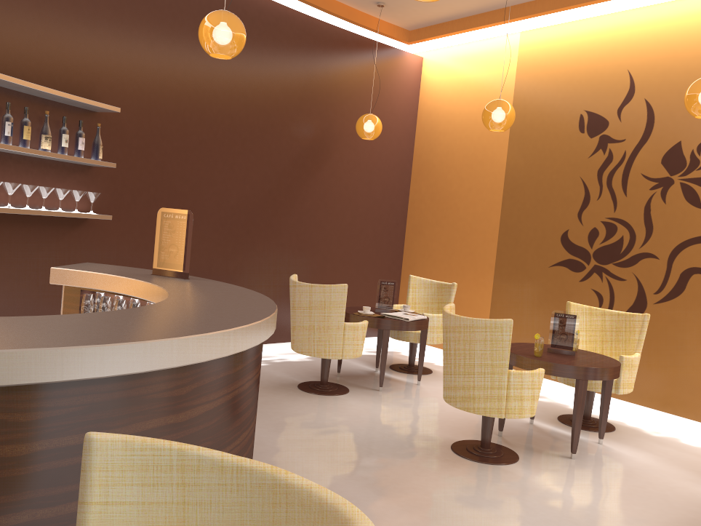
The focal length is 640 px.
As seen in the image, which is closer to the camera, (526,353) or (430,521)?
(430,521)

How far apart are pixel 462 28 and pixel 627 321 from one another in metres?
3.78

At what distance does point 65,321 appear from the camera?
7.17ft

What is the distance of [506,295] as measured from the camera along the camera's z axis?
729 cm

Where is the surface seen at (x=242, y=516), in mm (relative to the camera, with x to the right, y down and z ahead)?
(-231, 542, 1383)

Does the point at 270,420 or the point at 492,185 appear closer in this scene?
the point at 270,420

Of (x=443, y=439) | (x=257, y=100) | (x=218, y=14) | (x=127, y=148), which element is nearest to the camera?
(x=218, y=14)

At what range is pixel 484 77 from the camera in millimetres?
7649

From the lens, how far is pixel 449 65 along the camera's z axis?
8092 mm

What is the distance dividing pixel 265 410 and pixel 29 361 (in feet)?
11.4

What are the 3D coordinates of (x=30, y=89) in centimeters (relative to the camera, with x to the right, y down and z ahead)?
(-224, -121, 449)

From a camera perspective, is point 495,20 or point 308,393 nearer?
point 308,393

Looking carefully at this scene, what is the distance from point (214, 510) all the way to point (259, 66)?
19.6ft

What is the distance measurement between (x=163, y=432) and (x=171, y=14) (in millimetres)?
4749

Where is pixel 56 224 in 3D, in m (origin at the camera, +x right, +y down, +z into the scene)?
(-2.31, -0.30, 5.05)

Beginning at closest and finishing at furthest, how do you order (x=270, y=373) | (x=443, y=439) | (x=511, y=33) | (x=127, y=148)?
(x=443, y=439) → (x=127, y=148) → (x=270, y=373) → (x=511, y=33)

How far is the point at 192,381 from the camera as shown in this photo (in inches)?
88.8

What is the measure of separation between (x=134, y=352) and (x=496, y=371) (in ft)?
9.19

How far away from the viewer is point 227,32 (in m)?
3.93

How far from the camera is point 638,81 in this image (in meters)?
6.20

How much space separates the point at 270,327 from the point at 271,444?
184 centimetres

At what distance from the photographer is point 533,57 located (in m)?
7.13

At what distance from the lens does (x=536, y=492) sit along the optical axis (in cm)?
397
